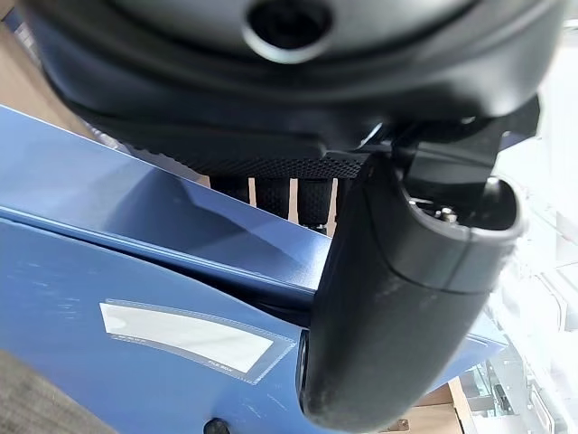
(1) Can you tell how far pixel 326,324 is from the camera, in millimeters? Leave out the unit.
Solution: 71
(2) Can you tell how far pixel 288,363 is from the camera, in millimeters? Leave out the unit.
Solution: 132
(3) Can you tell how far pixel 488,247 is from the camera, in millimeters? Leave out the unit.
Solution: 48
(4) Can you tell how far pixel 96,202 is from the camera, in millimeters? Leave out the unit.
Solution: 97
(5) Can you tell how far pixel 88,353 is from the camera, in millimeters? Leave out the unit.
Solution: 144
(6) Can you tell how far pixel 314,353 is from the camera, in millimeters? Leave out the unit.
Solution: 78
